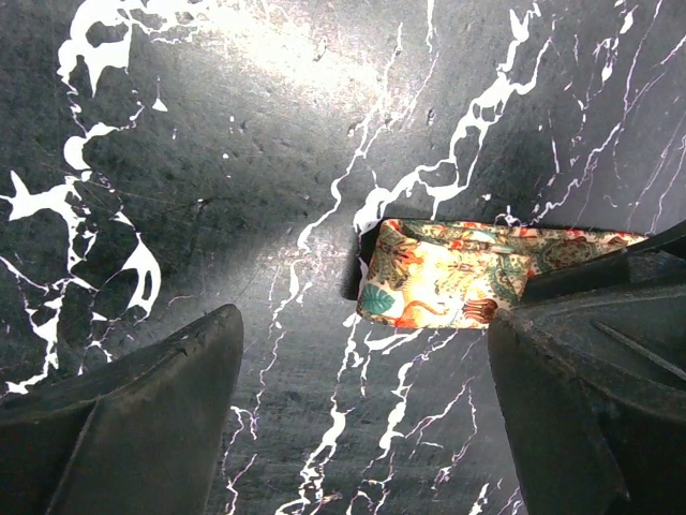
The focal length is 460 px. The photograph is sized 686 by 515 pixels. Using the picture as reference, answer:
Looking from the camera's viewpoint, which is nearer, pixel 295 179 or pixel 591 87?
pixel 295 179

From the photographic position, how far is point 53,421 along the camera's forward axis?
0.063 m

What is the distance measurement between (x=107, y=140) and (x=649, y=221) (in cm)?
27.3

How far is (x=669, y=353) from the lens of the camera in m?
0.162

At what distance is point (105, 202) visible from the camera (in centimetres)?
15.3

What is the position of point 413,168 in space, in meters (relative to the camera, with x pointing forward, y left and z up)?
(0.189, -0.029, 0.036)

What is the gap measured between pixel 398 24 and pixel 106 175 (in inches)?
4.40

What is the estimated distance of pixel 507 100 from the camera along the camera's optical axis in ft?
0.635

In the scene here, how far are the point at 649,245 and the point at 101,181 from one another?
0.213 meters

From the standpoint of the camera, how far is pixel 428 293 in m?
0.183

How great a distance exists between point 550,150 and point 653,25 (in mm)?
77

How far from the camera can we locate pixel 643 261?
18.4cm

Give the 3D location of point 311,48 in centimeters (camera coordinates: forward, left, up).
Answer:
(15.8, 1.0, 7.1)

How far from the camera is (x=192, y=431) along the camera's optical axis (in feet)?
0.358

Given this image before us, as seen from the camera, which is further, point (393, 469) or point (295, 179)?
point (393, 469)

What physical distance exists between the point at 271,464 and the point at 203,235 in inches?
4.58

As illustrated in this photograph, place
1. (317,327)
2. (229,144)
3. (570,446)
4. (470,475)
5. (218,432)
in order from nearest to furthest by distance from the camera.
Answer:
(570,446)
(218,432)
(229,144)
(317,327)
(470,475)

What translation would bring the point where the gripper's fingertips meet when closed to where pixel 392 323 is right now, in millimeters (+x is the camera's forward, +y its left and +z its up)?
(38, -14, -8)

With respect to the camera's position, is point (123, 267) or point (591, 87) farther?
point (591, 87)

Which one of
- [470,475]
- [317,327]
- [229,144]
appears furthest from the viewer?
[470,475]

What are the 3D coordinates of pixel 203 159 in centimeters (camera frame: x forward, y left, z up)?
(15.8, 4.7, 3.3)

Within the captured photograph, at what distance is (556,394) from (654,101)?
20.7cm

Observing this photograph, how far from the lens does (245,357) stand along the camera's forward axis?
0.192 meters

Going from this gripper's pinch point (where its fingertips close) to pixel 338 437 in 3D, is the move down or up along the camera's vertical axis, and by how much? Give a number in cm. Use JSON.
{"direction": "down", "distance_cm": 6.9}

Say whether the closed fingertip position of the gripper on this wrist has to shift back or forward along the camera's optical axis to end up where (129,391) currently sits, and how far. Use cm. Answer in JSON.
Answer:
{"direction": "back", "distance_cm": 6.6}

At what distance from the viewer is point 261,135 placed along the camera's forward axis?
0.163 m

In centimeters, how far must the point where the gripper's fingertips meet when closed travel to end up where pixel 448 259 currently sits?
5.1
